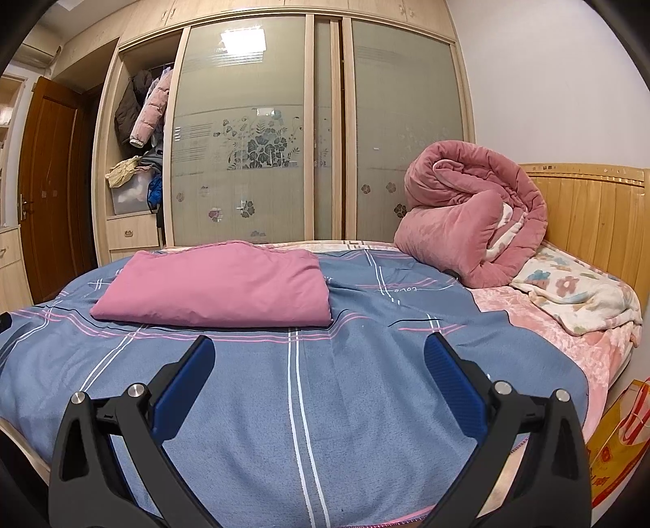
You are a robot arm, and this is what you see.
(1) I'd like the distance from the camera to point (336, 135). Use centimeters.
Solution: approximately 120.5 cm
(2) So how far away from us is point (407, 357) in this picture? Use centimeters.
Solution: approximately 32.8 cm
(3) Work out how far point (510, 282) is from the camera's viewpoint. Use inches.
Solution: approximately 24.7 in
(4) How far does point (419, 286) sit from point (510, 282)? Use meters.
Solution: approximately 0.338 m
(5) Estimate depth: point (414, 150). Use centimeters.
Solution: approximately 124.7 cm
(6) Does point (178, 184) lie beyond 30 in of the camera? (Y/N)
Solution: Y
